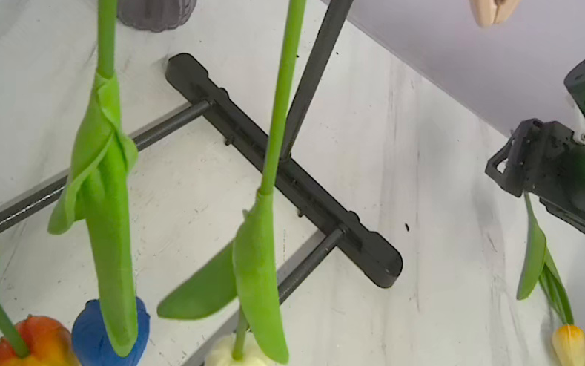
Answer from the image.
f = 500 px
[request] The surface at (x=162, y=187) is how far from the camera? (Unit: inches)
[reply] 19.0 inches.
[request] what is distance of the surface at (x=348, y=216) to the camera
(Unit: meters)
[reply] 0.489 meters.
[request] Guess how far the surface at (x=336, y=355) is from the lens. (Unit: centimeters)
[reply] 44.0 centimeters.
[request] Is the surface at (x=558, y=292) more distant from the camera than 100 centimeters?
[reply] Nope.
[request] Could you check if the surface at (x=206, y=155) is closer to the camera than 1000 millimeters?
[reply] Yep.
